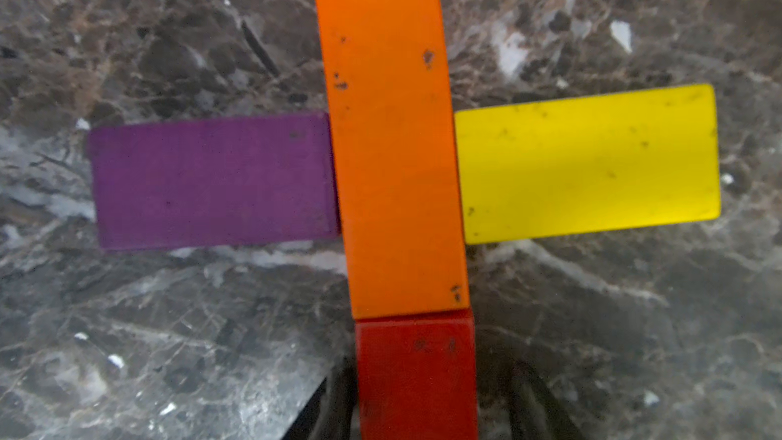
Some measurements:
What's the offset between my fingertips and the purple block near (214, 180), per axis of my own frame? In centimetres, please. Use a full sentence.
To bring the fingertips to the purple block near (214, 180), the gripper must move 5.0 cm to the left, 5.3 cm up and 1.0 cm forward.
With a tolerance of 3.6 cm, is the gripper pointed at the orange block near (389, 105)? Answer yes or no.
no
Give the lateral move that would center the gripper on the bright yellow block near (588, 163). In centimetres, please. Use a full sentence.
The left/right displacement of the bright yellow block near (588, 163) relative to the tool tip is 3.8 cm to the right.
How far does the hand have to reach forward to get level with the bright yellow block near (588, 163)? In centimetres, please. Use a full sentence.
In the pointing direction, the distance still to close between the jaws and the bright yellow block near (588, 163) is 1.0 cm.
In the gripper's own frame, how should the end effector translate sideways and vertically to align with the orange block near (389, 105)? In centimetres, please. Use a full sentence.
Move the gripper 0.8 cm to the left and 6.9 cm up.
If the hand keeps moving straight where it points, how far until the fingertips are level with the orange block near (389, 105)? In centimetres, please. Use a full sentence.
Only counting the approach direction, the orange block near (389, 105) is forward of the fingertip plane by 1.6 cm.
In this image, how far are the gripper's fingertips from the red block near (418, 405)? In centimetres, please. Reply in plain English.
Straight-line range from the fingertips to the red block near (418, 405): 1.4 cm.
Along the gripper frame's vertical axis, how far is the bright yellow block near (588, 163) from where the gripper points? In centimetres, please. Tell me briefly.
Shift 5.8 cm up.
